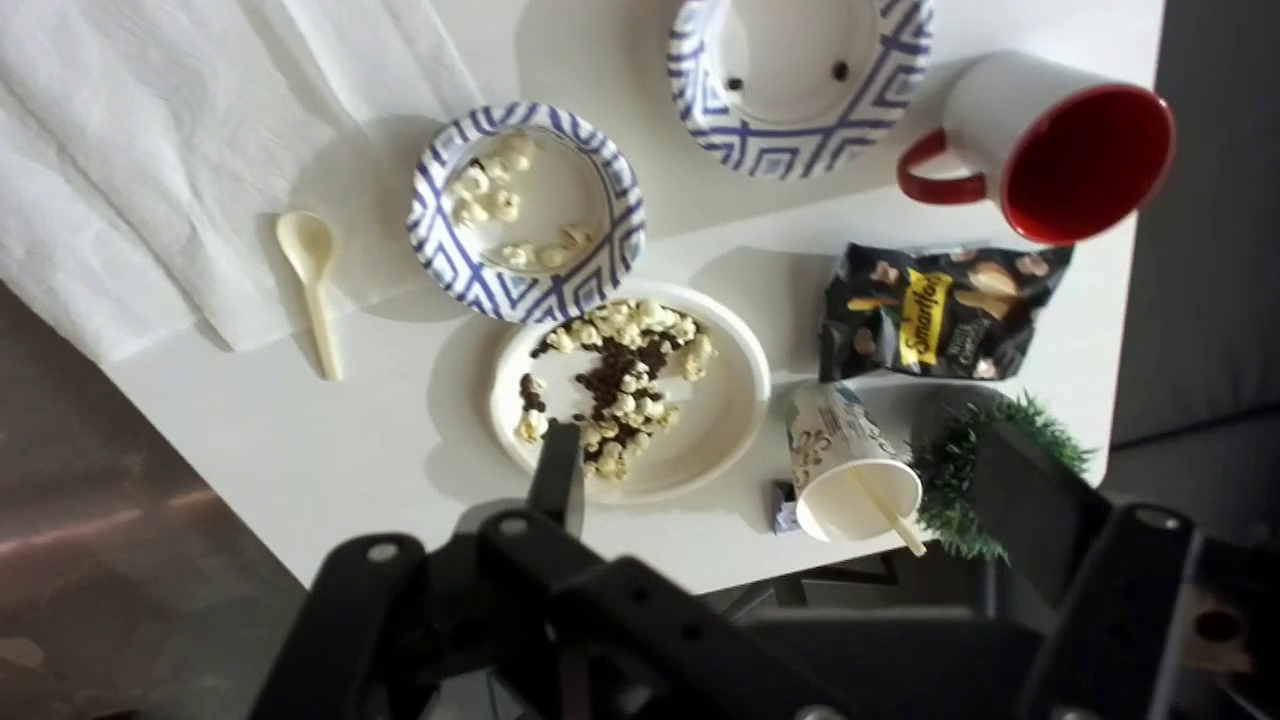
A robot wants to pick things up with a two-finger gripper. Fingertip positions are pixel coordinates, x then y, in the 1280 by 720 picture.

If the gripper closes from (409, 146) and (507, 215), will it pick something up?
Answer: Yes

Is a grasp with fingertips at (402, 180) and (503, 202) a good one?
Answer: Yes

